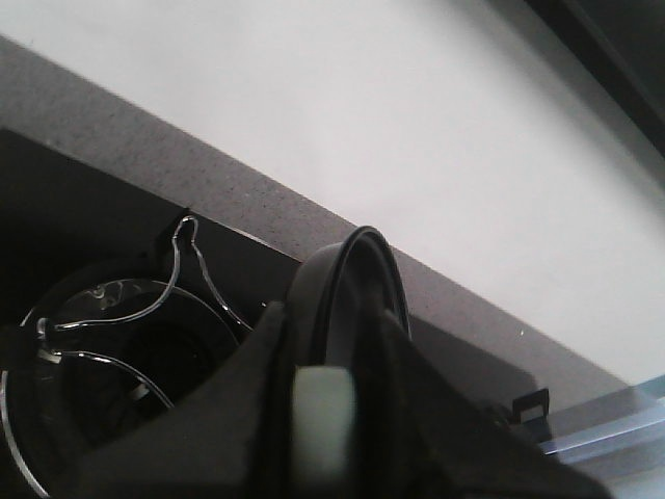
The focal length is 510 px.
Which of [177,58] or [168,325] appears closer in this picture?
[168,325]

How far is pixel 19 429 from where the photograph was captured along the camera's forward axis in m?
0.270

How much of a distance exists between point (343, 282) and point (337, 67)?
1.003ft

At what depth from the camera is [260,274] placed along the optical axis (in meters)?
0.473

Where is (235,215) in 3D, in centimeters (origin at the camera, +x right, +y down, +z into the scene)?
(-9.5, -1.0, 49.5)

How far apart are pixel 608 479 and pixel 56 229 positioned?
0.804 m

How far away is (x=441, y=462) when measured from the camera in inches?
2.39

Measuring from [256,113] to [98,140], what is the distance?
14.5 centimetres

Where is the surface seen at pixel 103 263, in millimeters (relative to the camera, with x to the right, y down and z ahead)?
(-159, 26, 355)

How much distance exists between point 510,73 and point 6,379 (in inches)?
17.77

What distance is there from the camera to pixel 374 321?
0.115m

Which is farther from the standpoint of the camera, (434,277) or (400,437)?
(434,277)

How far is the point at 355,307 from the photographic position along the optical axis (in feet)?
0.709

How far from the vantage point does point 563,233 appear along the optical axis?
2.177ft

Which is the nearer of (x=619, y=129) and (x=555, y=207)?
(x=619, y=129)

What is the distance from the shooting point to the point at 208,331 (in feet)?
1.154

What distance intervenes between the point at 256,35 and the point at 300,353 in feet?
1.220

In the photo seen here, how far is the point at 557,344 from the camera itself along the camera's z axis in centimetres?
88.9

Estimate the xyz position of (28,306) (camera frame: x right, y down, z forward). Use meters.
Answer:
(-0.190, 0.050, 0.320)

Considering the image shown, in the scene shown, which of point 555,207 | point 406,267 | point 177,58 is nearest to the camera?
point 177,58

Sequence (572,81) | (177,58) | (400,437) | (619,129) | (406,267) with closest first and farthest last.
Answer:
(400,437), (177,58), (572,81), (619,129), (406,267)

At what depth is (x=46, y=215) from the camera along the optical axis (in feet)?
1.189

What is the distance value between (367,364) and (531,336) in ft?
2.642
